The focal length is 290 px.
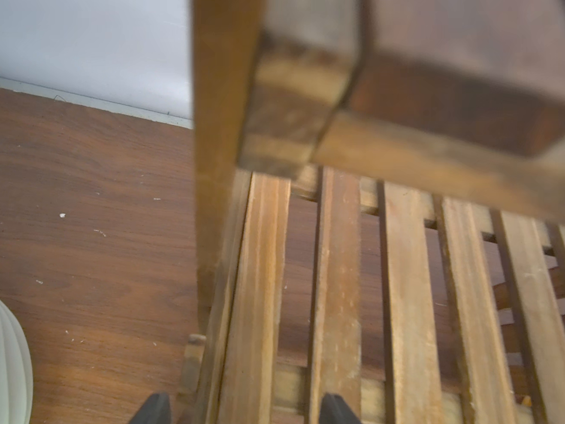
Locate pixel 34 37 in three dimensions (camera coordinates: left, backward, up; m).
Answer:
(0.268, -0.292, 0.176)

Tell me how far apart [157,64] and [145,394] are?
30.6cm

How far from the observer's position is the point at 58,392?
0.664 ft

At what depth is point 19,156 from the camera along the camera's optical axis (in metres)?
0.282

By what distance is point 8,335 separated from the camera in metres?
0.159

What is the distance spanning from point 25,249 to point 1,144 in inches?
4.99

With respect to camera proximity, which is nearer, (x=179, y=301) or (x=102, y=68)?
(x=179, y=301)

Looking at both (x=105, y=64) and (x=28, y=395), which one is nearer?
(x=28, y=395)

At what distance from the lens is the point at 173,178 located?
0.325m

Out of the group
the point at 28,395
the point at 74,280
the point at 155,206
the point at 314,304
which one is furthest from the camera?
the point at 155,206

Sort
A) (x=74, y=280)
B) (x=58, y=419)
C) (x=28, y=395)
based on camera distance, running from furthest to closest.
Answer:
(x=74, y=280)
(x=58, y=419)
(x=28, y=395)

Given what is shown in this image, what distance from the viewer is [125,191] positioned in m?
0.299

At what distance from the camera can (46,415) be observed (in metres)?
0.193

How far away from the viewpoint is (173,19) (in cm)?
27.4

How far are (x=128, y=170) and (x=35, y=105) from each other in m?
0.139

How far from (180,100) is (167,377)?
283 mm

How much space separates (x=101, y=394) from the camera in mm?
211

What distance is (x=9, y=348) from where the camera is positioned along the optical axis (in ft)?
0.508

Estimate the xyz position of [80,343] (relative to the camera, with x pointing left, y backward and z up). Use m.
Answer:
(0.176, -0.223, -0.107)

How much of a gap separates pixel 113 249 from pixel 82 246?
2.9 centimetres

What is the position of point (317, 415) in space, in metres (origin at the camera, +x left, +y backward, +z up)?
(-0.011, -0.095, -0.064)

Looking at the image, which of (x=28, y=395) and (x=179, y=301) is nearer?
(x=28, y=395)

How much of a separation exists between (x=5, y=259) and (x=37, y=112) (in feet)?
0.562
